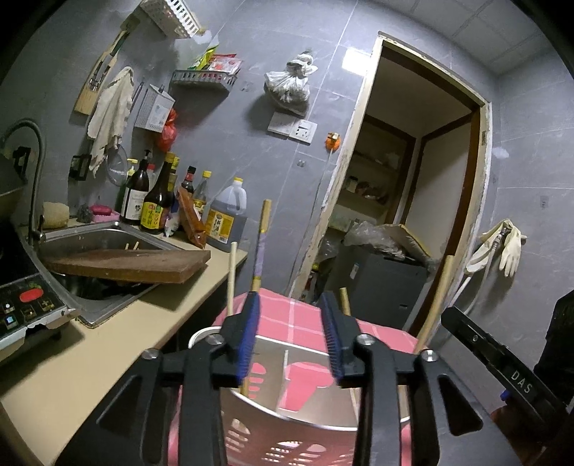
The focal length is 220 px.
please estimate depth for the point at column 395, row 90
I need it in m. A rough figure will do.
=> 1.39 meters.
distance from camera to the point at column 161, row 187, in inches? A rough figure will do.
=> 24 inches.
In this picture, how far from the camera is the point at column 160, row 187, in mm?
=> 611 millimeters.
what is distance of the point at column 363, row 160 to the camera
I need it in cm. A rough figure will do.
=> 201 centimeters.
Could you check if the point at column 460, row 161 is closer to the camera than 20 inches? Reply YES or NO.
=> NO.
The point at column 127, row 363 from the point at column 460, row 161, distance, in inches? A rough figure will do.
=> 72 inches.
